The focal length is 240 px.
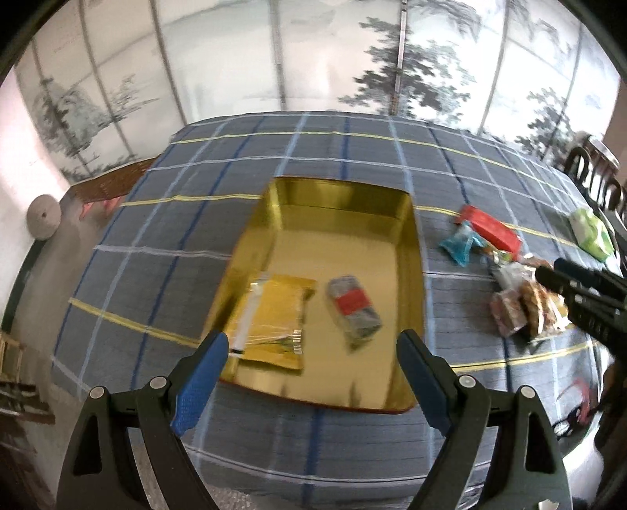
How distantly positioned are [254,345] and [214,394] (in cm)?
6.9

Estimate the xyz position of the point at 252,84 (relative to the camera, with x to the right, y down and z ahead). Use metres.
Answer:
(-0.260, -0.792, 0.810)

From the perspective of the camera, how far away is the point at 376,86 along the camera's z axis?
2.521ft

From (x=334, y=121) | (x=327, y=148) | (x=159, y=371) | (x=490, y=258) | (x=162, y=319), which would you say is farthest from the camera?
(x=334, y=121)

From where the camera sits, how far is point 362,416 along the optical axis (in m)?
0.18

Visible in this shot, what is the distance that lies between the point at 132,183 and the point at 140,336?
157.2cm

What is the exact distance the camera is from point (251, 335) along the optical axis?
0.662ft

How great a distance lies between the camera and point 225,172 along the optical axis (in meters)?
0.38

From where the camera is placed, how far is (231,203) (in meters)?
0.33

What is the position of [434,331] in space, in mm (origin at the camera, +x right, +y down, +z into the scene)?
(125, 67, 221)

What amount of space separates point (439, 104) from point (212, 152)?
0.97m

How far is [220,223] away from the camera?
0.31m

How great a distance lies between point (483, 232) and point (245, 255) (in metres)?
0.31

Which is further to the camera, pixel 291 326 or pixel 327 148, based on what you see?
pixel 327 148

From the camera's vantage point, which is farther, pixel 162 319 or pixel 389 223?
pixel 389 223

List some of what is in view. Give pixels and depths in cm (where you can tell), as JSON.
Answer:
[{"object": "yellow packet", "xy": [274, 314], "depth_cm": 21.4}, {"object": "red band", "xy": [353, 310]}, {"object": "gold tin", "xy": [410, 243], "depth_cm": 25.4}, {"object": "painted folding screen", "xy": [314, 55]}, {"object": "table", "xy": [353, 149], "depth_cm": 40.5}]

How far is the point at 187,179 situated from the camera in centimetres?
38.3

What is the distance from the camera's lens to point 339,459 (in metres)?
0.16
